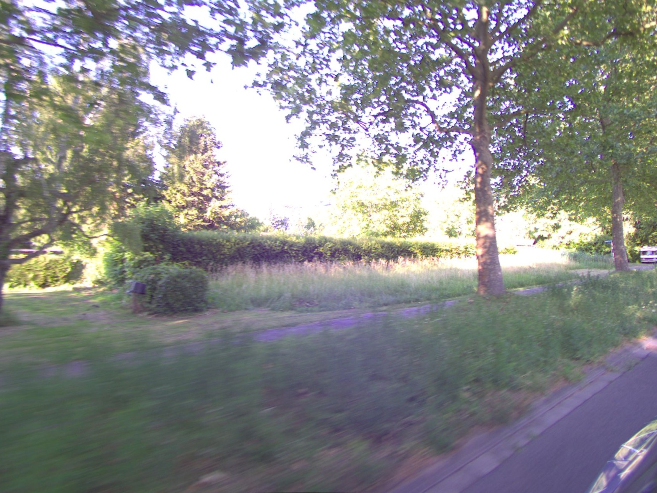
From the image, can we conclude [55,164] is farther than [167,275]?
No

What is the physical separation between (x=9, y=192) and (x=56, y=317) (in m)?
4.66

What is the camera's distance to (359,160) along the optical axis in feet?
55.3

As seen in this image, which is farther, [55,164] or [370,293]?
[370,293]

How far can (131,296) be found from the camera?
14.4 m

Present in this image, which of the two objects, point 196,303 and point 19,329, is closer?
point 19,329

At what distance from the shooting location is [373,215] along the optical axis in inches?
1353

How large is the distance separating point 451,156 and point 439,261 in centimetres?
1223

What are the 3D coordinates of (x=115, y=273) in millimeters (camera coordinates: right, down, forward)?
(-10803, 1327, 20171)

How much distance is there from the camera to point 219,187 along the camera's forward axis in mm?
39333

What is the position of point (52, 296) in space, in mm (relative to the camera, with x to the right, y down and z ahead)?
(-12277, 2127, 17542)

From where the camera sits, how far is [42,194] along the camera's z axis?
9.94 metres

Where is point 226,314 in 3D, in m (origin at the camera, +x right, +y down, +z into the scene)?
(-3.48, 2.24, 13.78)

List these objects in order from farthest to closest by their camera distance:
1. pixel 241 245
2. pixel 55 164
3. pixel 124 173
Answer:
1. pixel 241 245
2. pixel 124 173
3. pixel 55 164

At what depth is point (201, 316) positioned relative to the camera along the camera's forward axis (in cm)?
1345

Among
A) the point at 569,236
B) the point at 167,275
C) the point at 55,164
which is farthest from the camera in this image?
the point at 569,236

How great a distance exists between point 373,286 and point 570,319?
38.6 ft

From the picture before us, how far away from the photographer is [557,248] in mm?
51466

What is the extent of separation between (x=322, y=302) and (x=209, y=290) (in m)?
4.48

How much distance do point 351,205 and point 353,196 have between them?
24.9 ft

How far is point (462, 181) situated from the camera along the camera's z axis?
16.5 m

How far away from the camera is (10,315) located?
11.9 meters

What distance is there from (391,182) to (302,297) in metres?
19.2
